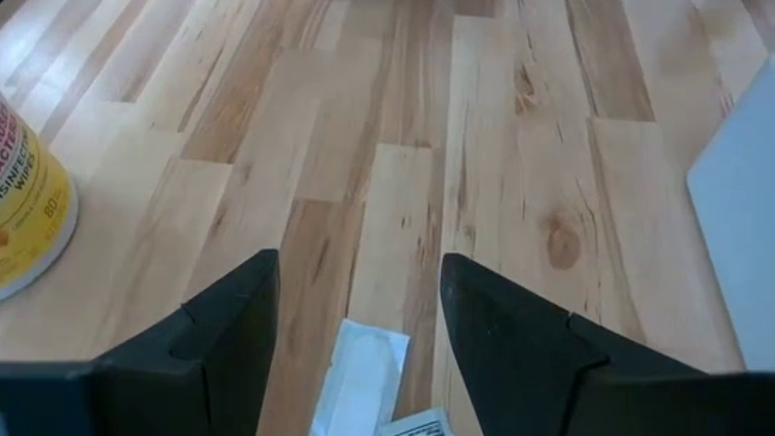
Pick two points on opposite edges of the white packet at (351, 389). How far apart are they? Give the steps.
Real size ≈ 3.4 cm
Opposite edges: (324, 382), (394, 402)
Size in the image = √((394 − 324)² + (402 − 382)²) = 73 px
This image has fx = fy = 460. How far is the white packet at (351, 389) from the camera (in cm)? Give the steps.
Depth = focal length × real size ÷ size in the image = 460 × 3.4 ÷ 73 = 21.4 cm
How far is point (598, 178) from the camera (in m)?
0.271
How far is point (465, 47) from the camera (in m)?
0.346
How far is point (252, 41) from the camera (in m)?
0.365
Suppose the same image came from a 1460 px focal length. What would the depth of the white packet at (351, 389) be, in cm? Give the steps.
Depth = focal length × real size ÷ size in the image = 1460 × 3.4 ÷ 73 = 68.0 cm
